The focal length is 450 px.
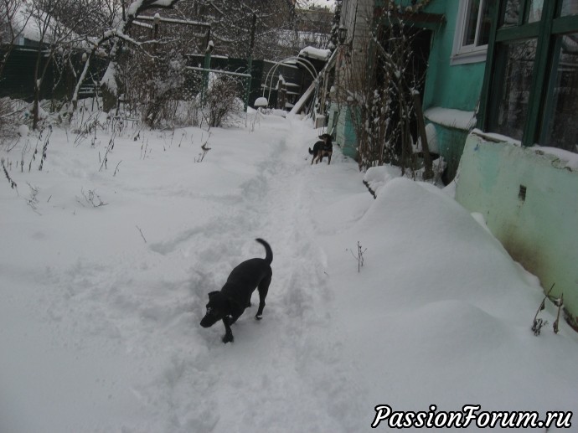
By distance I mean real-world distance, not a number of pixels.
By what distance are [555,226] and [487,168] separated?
1.31 metres

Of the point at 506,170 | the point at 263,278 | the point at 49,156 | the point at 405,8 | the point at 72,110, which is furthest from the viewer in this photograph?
the point at 72,110

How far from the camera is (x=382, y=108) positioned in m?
7.05

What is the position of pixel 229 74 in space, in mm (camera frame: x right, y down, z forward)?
(-1723, -4072, 13070)

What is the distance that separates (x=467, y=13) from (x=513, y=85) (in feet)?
13.7

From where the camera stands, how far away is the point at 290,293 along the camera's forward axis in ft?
12.1

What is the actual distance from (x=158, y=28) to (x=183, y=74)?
10.3 feet

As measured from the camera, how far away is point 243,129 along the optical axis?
13.0 meters

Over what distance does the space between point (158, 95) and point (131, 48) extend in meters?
1.63

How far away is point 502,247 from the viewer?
3760mm

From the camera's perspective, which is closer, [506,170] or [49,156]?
[506,170]

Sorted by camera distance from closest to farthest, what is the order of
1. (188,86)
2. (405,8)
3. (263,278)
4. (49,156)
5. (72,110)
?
1. (263,278)
2. (49,156)
3. (405,8)
4. (72,110)
5. (188,86)

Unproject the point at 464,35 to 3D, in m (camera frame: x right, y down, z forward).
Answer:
(2.97, -3.06, 7.69)

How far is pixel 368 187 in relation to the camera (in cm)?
576

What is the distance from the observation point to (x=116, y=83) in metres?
10.8

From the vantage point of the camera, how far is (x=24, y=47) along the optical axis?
1281 cm

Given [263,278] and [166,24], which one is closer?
[263,278]

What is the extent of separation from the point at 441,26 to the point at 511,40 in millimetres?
4607

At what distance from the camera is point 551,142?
345 cm

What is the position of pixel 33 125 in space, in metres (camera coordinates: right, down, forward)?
(-4.69, -1.67, 8.33)

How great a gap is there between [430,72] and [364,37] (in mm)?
1410

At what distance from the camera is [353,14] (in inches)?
402

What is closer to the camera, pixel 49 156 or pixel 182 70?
pixel 49 156
